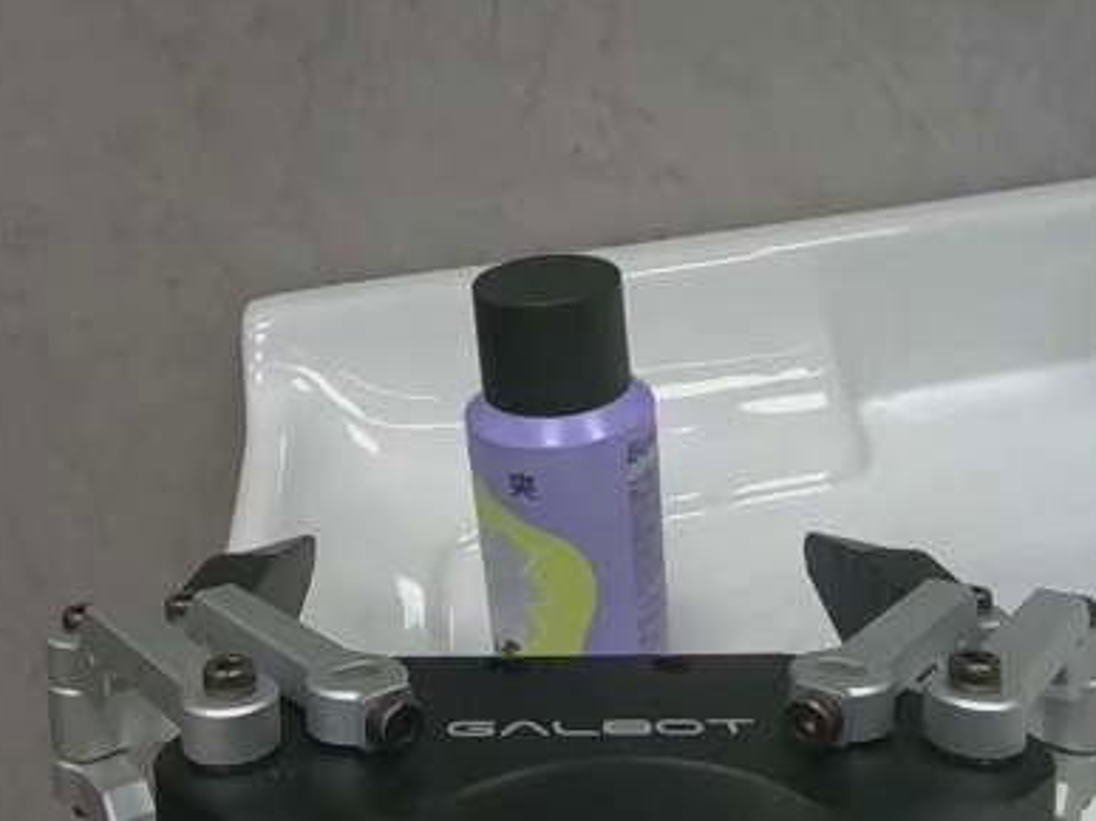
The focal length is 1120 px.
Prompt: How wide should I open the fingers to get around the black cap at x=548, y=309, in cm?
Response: Around 3.1 centimeters, I'd say.

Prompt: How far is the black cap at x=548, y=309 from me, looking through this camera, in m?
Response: 0.233 meters or so.

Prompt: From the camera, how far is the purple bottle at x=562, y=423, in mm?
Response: Approximately 239 millimeters.

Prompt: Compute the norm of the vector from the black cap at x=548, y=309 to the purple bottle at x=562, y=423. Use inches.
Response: Close to 1.0 inches.

